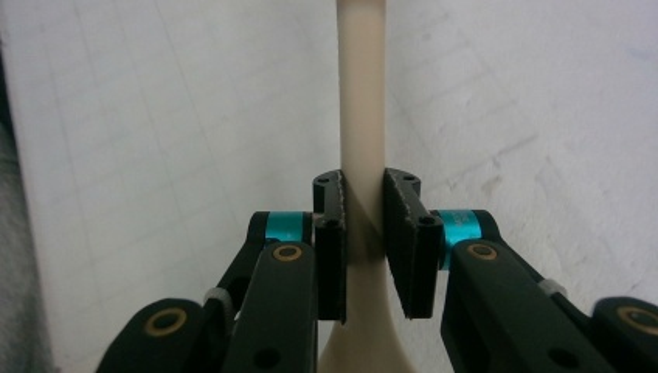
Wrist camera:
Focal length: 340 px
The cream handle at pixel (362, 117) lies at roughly 9.9 centimetres from the camera.
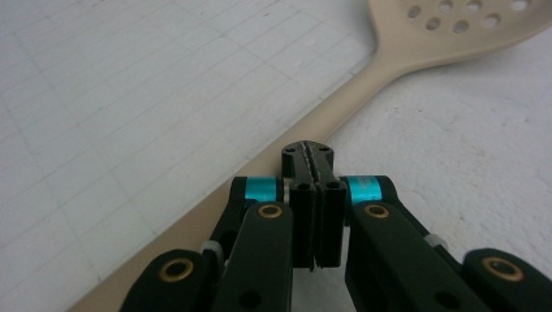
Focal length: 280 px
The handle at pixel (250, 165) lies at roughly 10.5 centimetres from the camera.
